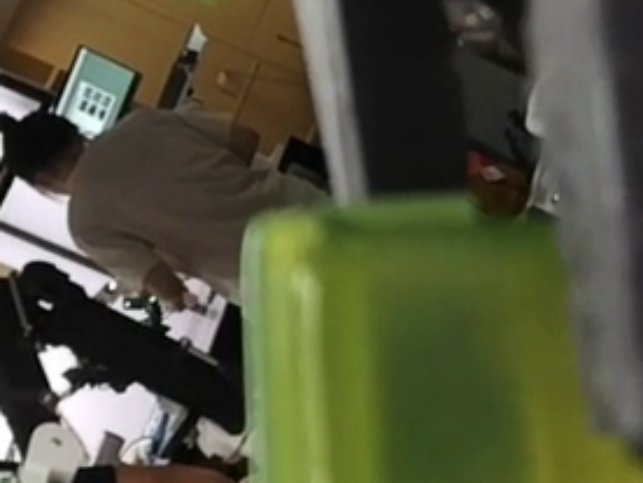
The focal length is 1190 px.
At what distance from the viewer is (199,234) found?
2806mm

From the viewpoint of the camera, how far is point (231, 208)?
2862 mm

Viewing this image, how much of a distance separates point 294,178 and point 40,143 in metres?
0.648

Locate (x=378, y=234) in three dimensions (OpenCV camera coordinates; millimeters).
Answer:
(3, 0, 71)

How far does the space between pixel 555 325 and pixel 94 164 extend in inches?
109.47

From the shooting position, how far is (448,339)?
7.0 cm

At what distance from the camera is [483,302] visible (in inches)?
2.77

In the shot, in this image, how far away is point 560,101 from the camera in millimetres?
61

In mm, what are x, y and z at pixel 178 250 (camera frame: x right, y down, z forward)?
(-336, 22, 2795)

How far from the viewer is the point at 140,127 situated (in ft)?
9.472

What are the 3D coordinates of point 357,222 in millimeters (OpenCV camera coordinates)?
(2, -1, 73)

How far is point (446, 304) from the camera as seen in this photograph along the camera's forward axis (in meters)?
0.070

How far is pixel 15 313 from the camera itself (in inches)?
39.38

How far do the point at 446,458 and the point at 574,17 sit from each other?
2.7 cm

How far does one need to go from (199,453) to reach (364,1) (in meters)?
0.982

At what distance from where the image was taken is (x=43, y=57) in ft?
20.541

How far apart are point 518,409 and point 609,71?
2.3 centimetres

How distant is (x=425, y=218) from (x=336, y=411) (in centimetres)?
1.3
